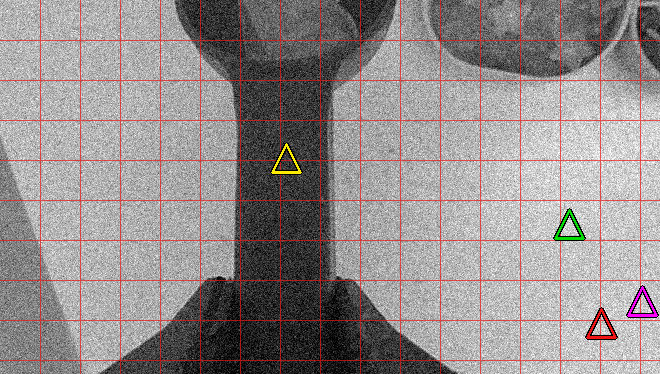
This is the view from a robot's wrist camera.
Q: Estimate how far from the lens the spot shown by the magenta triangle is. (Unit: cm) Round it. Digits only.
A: 35
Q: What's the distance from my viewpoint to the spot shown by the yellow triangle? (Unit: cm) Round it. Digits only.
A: 13
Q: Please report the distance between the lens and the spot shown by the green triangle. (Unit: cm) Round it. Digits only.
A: 36
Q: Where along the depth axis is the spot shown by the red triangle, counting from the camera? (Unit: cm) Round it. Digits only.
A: 36
